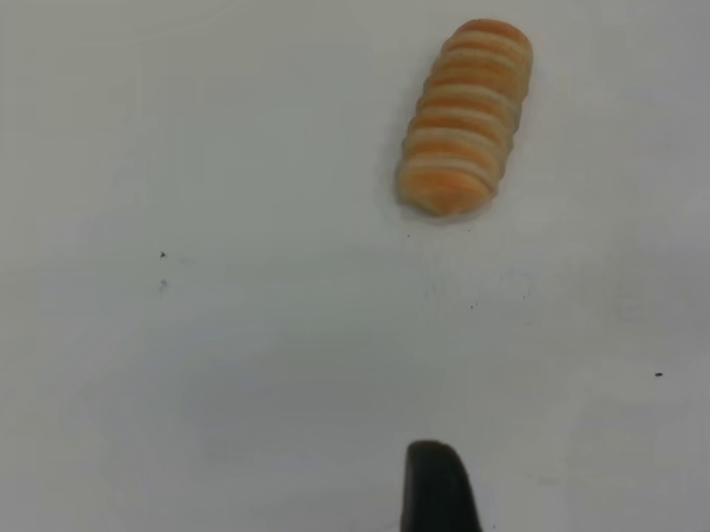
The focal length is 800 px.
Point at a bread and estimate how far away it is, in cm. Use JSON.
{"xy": [463, 116], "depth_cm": 49.3}
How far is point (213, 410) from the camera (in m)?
0.450
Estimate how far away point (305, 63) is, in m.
0.576
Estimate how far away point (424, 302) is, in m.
0.476
